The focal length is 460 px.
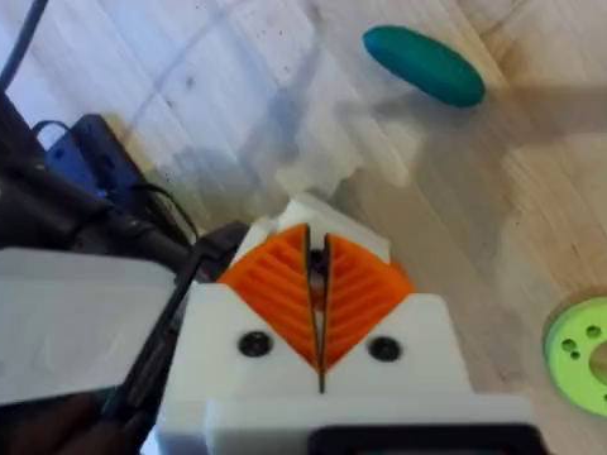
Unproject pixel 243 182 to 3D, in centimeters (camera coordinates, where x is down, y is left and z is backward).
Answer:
(-3.8, 5.1, -39.3)

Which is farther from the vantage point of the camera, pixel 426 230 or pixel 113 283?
pixel 426 230

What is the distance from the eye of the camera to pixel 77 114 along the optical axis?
0.42 metres

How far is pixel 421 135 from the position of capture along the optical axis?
0.35 metres

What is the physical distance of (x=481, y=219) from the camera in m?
0.35

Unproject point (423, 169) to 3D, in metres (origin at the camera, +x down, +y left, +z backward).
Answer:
(-0.044, -0.092, -0.352)

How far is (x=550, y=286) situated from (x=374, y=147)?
170 mm

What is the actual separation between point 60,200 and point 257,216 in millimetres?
191

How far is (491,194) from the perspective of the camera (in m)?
0.34

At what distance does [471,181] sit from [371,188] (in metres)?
0.07

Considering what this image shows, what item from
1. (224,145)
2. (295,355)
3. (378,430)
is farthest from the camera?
(224,145)

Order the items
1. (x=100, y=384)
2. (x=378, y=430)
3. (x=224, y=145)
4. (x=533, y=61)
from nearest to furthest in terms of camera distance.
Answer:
1. (x=378, y=430)
2. (x=100, y=384)
3. (x=533, y=61)
4. (x=224, y=145)

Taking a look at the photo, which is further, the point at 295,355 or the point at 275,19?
the point at 275,19

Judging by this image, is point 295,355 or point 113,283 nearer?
point 295,355

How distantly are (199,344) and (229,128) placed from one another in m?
0.28

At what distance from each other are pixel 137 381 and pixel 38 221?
86 millimetres

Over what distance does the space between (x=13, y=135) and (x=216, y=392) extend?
1.371 ft

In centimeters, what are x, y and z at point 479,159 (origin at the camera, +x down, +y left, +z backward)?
(-5.0, -13.1, -34.0)

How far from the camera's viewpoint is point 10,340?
0.16 meters

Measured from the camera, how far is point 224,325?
0.473ft

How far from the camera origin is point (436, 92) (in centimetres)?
31.5

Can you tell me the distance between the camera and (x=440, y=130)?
1.124ft

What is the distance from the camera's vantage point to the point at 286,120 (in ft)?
1.22
